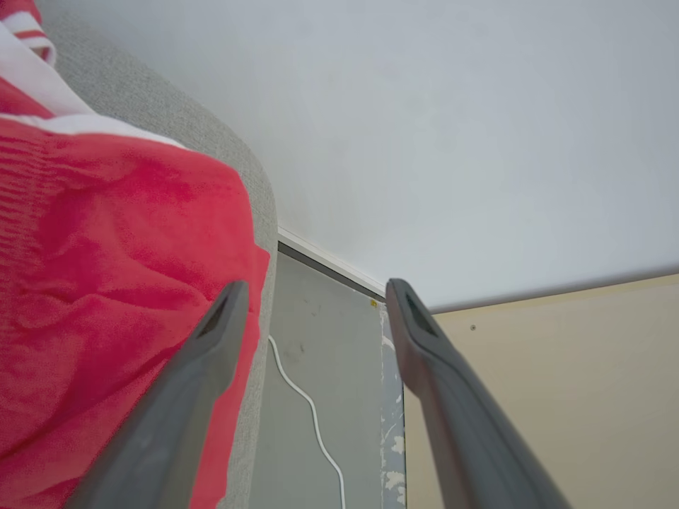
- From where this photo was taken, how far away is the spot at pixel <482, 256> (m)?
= 0.625
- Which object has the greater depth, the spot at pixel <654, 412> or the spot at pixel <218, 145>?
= spot at pixel <654, 412>
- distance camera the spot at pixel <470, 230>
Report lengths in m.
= 0.565
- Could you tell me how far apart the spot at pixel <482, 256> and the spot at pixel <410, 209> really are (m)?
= 0.188
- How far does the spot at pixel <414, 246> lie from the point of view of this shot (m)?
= 0.613
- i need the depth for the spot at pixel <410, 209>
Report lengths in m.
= 0.532
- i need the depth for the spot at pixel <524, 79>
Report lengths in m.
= 0.357
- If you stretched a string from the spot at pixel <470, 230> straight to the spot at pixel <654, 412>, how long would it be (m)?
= 0.456
